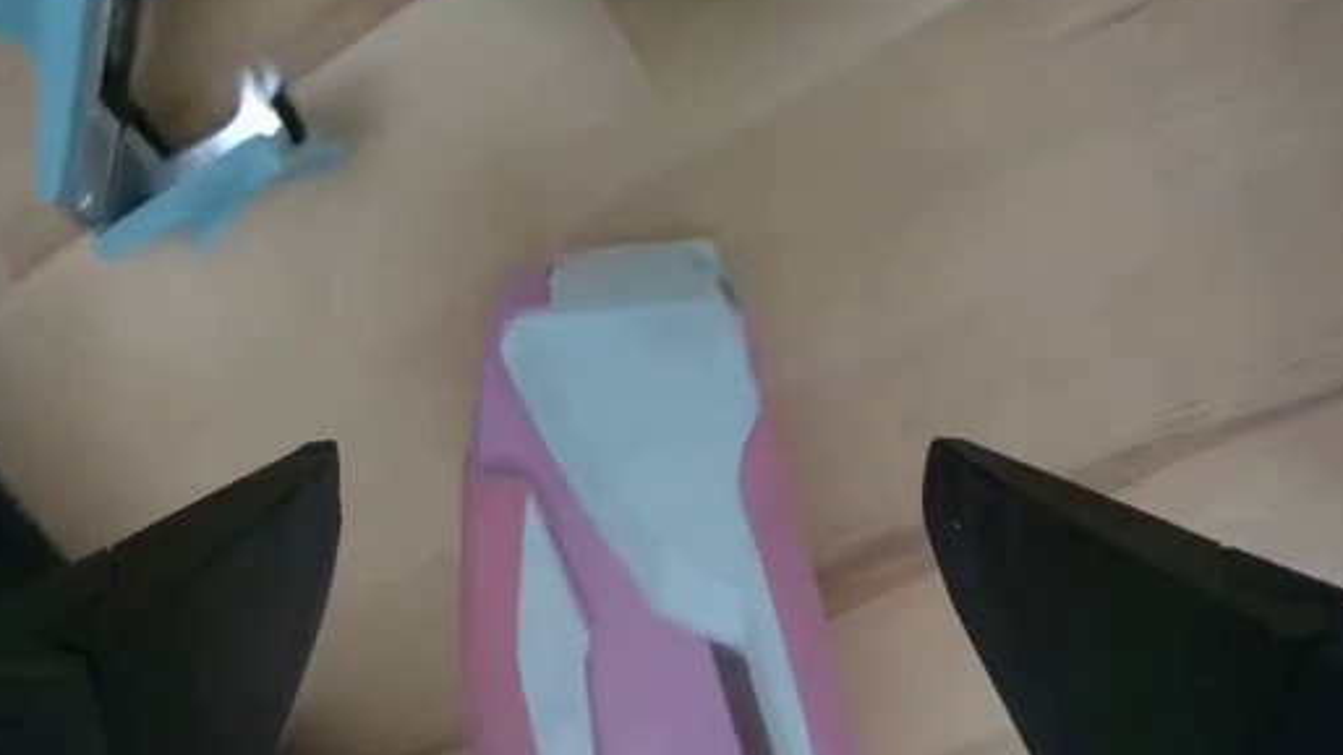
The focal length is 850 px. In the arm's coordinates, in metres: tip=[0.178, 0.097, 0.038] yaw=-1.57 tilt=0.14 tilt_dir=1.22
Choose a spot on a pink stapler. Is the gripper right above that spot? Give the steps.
Pink stapler: pixel (633, 513)
Spot straight below the gripper: (646, 430)
Error right in the image ~ -0.001 m
Error up in the image ~ -0.015 m
Image right, in the arm's axes = (cos(yaw), sin(yaw)) = (cos(-1.57), sin(-1.57)) = (0.001, -1.000)
Image up, in the arm's axes = (-sin(yaw), cos(yaw)) = (1.000, 0.001)
Move = error right * image right + error up * image up = -0.001 * (0.001, -1.000) + (-0.015) * (1.000, 0.001) = (-0.015, 0.001) m
Target = tip + move = (0.178, 0.097) + (-0.015, 0.001) = (0.163, 0.098) m
Length of the move = sqrt((-0.015)**2 + 0.001**2) = 0.015 m
Lined up (within 0.02 m)? 0.015 < 0.02, so yes
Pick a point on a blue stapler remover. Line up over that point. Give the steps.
Blue stapler remover: pixel (118, 100)
Spot straight below the gripper: (646, 430)
Error right in the image ~ -0.088 m
Error up in the image ~ 0.045 m
Image right, in the arm's axes = (cos(yaw), sin(yaw)) = (cos(-1.57), sin(-1.57)) = (0.001, -1.000)
Image up, in the arm's axes = (-sin(yaw), cos(yaw)) = (1.000, 0.001)
Move = error right * image right + error up * image up = -0.088 * (0.001, -1.000) + 0.045 * (1.000, 0.001) = (0.045, 0.088) m
Target = tip + move = (0.178, 0.097) + (0.045, 0.088) = (0.223, 0.185) m
Length of the move = sqrt(0.045**2 + 0.088**2) = 0.099 m
Lined up already (within 0.02 m)? 0.099 >= 0.02, so no
